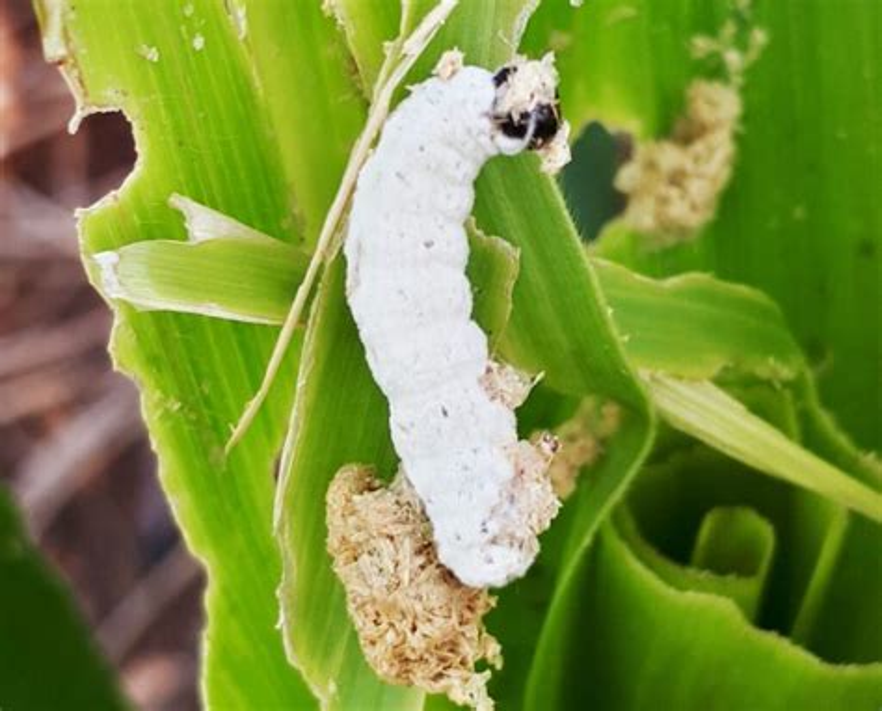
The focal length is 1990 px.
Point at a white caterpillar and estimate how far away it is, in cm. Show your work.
Location: (438, 309)
Opposite edges: (445, 56), (464, 581)
Apparent size = √((464 − 445)² + (581 − 56)²) = 525 px
Actual size ≈ 2.7 cm
Distance from the camera = focal length × actual size / apparent size = 1990 × 2.7 / 525 = 10.2 cm
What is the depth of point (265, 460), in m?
0.12
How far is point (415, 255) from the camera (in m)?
0.10
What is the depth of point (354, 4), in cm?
10.8
